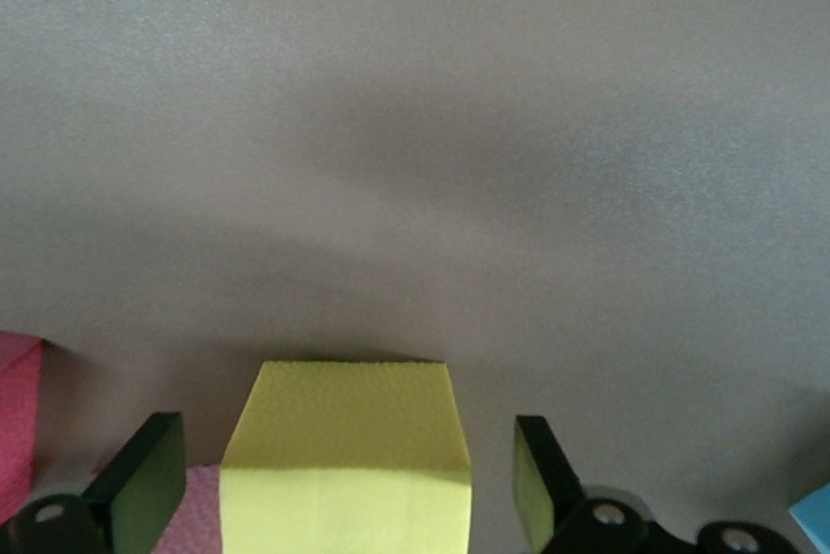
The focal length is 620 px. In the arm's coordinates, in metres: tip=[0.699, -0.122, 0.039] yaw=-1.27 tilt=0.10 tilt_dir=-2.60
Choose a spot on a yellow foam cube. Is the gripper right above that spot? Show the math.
Yellow foam cube: at (343, 481)
Going straight down, the gripper lands at: (347, 454)
Offset right in the image ≈ 0.000 m
Offset up in the image ≈ 0.003 m
Image right, in the arm's axes = (cos(yaw), sin(yaw)) = (cos(-1.27), sin(-1.27)) = (0.296, -0.955)
Image up, in the arm's axes = (-sin(yaw), cos(yaw)) = (0.955, 0.296)
Move = offset right × image right + offset up × image up = 0.000 × (0.296, -0.955) + 0.003 × (0.955, 0.296) = (0.003, 0.001) m
Goal = tip + move = (0.699, -0.122) + (0.003, 0.001) = (0.702, -0.121) m
Length of the move = √(0.003² + 0.001²) = 0.003 m
Lined up (within 0.02 m)? 0.003 < 0.02, so yes
